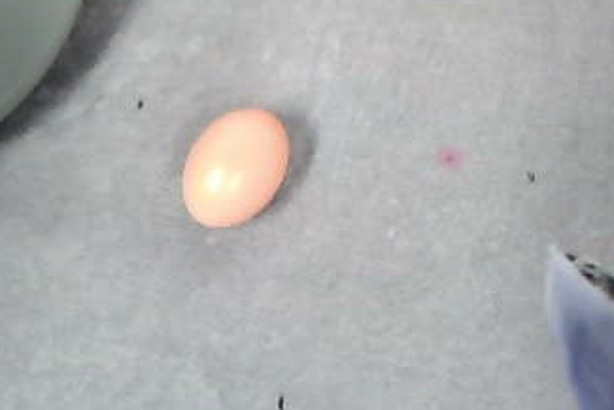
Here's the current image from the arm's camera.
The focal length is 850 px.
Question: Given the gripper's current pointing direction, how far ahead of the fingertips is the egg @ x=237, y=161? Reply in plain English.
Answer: The approach-axis offset between the TCP and the egg @ x=237, y=161 is 23.6 cm.

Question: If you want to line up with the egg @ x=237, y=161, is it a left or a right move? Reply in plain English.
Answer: The egg @ x=237, y=161 lies to the gripper's left.

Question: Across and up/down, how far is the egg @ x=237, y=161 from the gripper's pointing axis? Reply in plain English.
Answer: The sideways and vertical offset from the gripper's axis to the egg @ x=237, y=161 is 1.7 cm left and 8.6 cm down.

